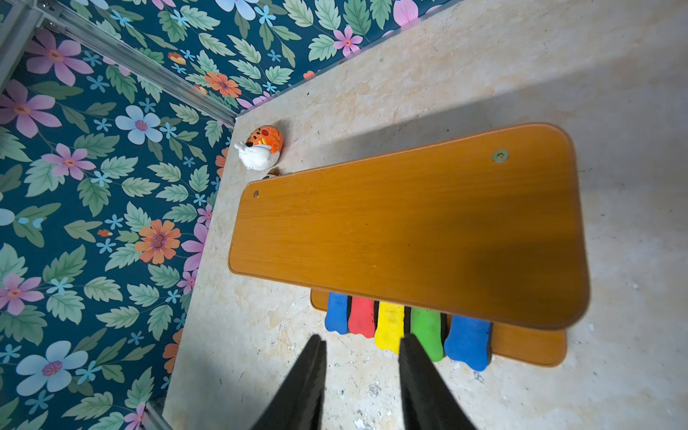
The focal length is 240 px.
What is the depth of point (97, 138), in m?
0.552
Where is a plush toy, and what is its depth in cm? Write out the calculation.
Pixel: (259, 151)
Edge pixels: (242, 161), (282, 136)
Span in the image = sqrt((282 - 242)^2 + (161 - 136)^2) = 47 px
Actual span ≈ 9.6 cm
Depth = focal length * actual span / span in the image = 240 * 9.6 / 47 = 49.0 cm
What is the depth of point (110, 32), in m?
0.545
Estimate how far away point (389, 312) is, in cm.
26.3
